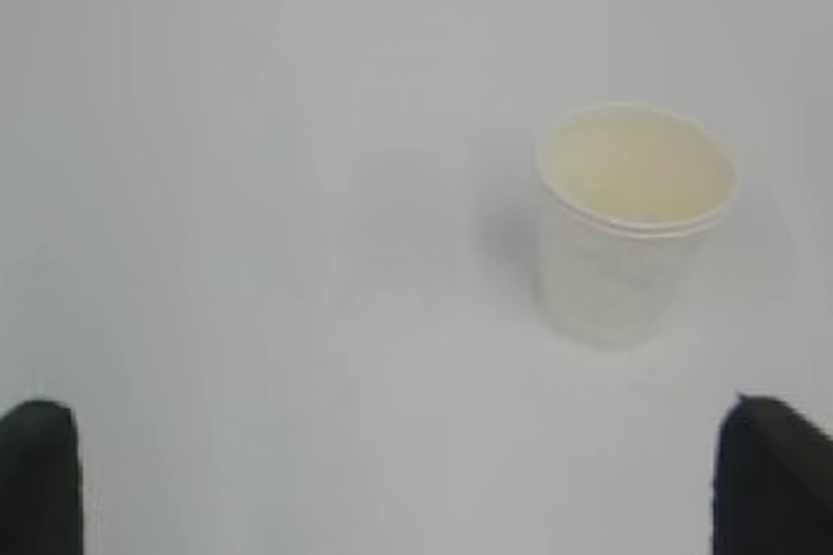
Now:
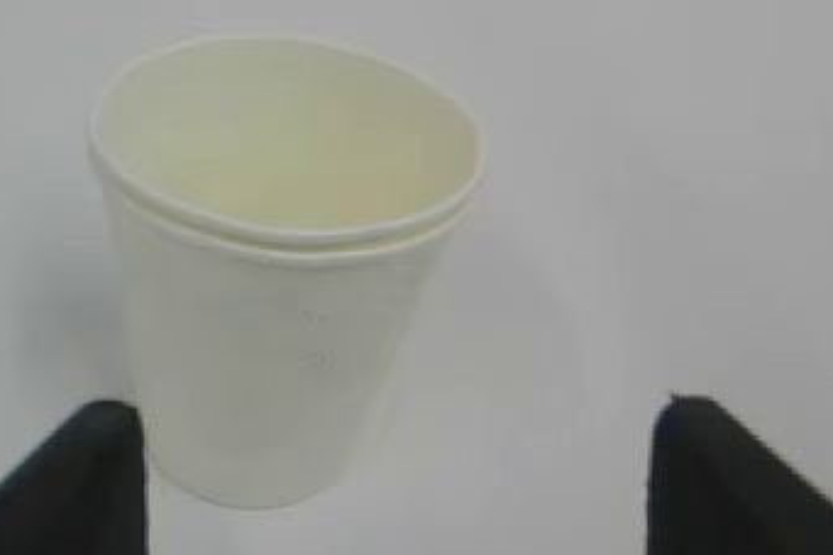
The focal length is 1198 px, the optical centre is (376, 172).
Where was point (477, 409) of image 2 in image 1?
[731, 309]
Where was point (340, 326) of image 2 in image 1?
[652, 267]
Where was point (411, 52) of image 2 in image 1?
[719, 62]
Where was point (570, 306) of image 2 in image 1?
[800, 252]
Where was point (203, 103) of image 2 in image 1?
[587, 139]
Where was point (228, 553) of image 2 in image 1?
[586, 369]
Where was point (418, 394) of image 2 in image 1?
[697, 297]
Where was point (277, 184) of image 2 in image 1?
[623, 179]
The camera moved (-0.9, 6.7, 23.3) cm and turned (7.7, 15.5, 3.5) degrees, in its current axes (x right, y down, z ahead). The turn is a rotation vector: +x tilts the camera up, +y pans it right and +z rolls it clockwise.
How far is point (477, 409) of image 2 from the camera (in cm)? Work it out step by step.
Match in image 1: (731, 309)
Lens distortion: small
Without the rotation = (731, 309) rotated by (-7.7, -15.5, -3.5) degrees = (413, 455)
Disparity in x = 413 - 477 = -64 px
Pixels from centre = 413 - 376 = 37 px
Depth = (focal length × move right - pixels from centre × move ahead) / disparity = (1198 × (-0.9) - 37 × 23.3) / (-64) = (-1078.2 - 862.1) / (-64) = -1940.3 / (-64) = 30.3 cm
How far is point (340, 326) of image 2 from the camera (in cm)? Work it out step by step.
Match in image 1: (652, 267)
Lens distortion: small
Without the rotation = (652, 267) rotated by (-7.7, -15.5, -3.5) degrees = (335, 421)
Disparity in y = 421 - 326 = 95 px
Pixels from centre = 421 - 172 = 249 px
Depth = (focal length × move down - pixels from centre × move ahead) / disparity = (1198 × 6.7 - 249 × 23.3) / 95 = (8026.6 - 5801.7) / 95 = 2224.9 / 95 = 23.4 cm
